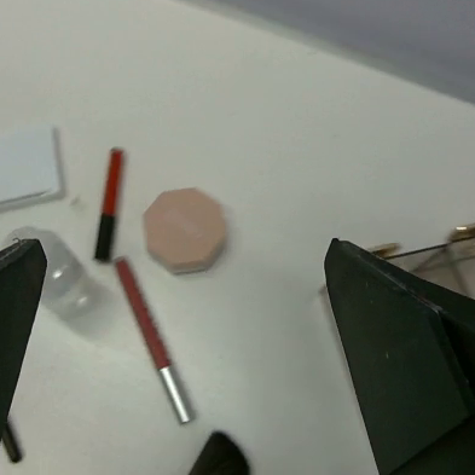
Checking: how far is the pink compact at (184, 230) from my camera right now? In mm, please. 373 mm
Looking at the picture, what's the actual width of the pink compact at (184, 230)? In mm, please. 63 mm
